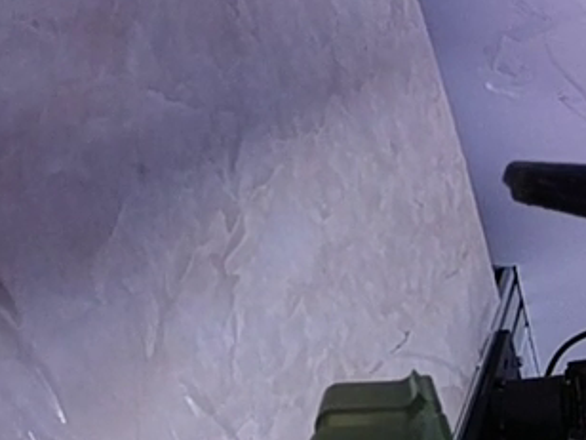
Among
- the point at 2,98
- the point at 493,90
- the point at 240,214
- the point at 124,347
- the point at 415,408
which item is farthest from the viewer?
the point at 493,90

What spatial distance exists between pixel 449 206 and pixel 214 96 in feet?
1.019

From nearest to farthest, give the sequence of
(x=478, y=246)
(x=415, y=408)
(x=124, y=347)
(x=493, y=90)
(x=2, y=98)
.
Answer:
1. (x=415, y=408)
2. (x=2, y=98)
3. (x=124, y=347)
4. (x=478, y=246)
5. (x=493, y=90)

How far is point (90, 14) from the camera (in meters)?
0.214

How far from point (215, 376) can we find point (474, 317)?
0.349m

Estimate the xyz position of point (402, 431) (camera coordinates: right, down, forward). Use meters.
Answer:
(0.017, 0.033, 0.099)

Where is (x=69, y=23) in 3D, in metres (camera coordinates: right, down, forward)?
(-0.073, -0.064, 0.205)

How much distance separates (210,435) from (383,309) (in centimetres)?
17.2

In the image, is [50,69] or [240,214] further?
[240,214]

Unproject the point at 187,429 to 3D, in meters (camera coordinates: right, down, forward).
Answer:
(-0.037, 0.070, 0.219)

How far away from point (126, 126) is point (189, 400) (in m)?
0.095

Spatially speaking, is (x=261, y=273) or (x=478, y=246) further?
(x=478, y=246)

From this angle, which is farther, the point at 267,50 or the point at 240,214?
the point at 267,50

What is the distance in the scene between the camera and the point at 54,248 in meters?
0.186

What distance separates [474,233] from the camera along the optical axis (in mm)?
583

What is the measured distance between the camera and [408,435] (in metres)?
0.098

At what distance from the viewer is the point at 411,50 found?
521mm

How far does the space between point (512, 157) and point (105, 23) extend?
527mm

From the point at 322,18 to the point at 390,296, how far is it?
0.168 metres

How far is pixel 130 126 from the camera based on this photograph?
224 mm

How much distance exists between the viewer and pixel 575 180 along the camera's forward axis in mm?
91

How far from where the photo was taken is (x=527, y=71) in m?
0.625

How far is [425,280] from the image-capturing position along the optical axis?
0.451 meters
